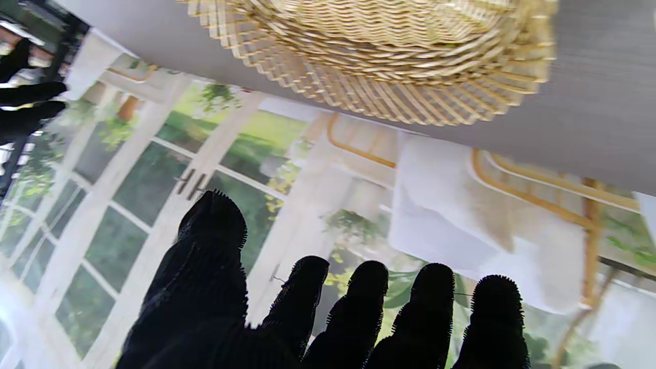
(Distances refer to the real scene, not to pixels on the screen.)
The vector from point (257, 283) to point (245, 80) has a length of 474 millimeters.
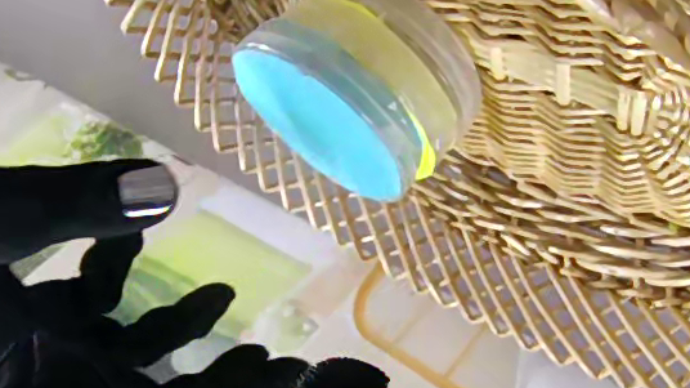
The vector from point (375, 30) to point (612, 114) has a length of 92 millimeters.
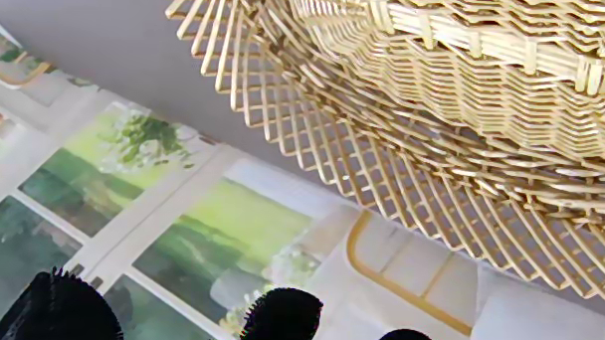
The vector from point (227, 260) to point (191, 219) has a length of 86 millimeters.
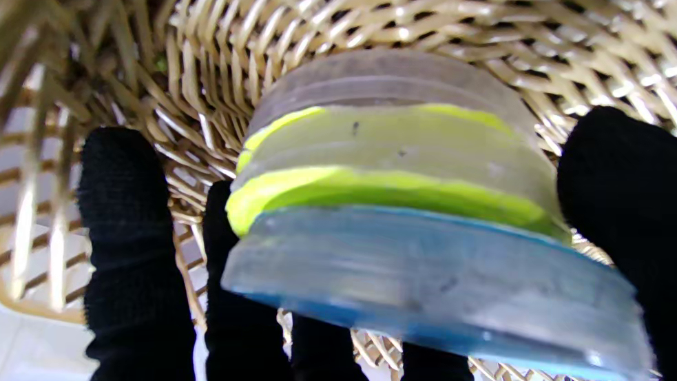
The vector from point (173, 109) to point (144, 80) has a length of 15 millimeters.
